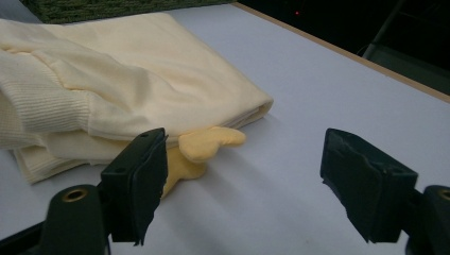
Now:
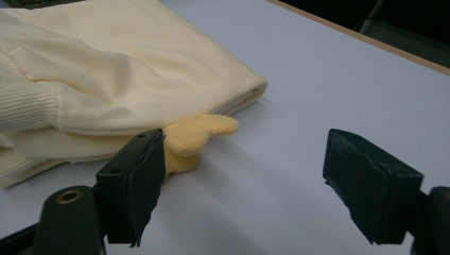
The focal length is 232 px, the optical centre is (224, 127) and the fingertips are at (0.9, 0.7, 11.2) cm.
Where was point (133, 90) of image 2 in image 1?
[151, 101]
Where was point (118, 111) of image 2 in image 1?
[138, 119]
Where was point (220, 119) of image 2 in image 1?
[229, 131]
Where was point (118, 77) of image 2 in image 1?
[138, 89]
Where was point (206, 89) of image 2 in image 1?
[217, 104]
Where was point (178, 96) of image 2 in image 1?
[192, 108]
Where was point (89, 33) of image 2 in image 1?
[113, 48]
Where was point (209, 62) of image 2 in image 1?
[220, 79]
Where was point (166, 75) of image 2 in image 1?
[180, 90]
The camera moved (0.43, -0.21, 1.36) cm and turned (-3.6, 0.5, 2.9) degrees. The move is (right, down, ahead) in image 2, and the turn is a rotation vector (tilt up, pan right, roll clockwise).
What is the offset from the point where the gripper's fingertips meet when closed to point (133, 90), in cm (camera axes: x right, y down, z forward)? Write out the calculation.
Match in image 1: (151, 101)
Lens distortion: small
Corrected for the turn = (151, 101) rotated by (3.6, -0.5, -2.9) degrees = (147, 90)
Disparity in x = 147 - 133 = 14 px
Pixels from centre = 147 - 224 = -77 px
Depth = (focal length × move right - pixels from centre × move ahead) / disparity = (232 × 0.43 - (-77) × 1.36) / 14 = (99.76 - (-104.72)) / 14 = 204.48 / 14 = 14.6 cm
Right of the camera = (x - centre x) × depth / focal length = (133 - 224) × 14.6 / 232 = -5.7 cm
Down from the camera = (y - centre y) × depth / focal length = (90 - 127) × 14.6 / 232 = -2.3 cm
Offset = (right, down, depth) - fingertips = (-5.7, -2.3, 14.6) - (0.9, 0.7, 11.2) = (-6.6, -3.0, 3.4) cm
Would the fingertips close on that exact spot? no
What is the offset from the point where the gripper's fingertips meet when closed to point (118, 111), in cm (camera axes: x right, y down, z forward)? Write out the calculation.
Match in image 1: (138, 119)
Lens distortion: small
Corrected for the turn = (138, 119) rotated by (3.6, -0.5, -2.9) degrees = (135, 109)
Disparity in x = 135 - 118 = 17 px
Pixels from centre = 135 - 224 = -89 px
Depth = (focal length × move right - pixels from centre × move ahead) / disparity = (232 × 0.43 - (-89) × 1.36) / 17 = (99.76 - (-121.04)) / 17 = 220.8 / 17 = 13.0 cm
Right of the camera = (x - centre x) × depth / focal length = (118 - 224) × 13.0 / 232 = -5.9 cm
Down from the camera = (y - centre y) × depth / focal length = (111 - 127) × 13.0 / 232 = -0.9 cm
Offset = (right, down, depth) - fingertips = (-5.9, -0.9, 13.0) - (0.9, 0.7, 11.2) = (-6.8, -1.6, 1.8) cm
Would the fingertips close on that exact spot? no
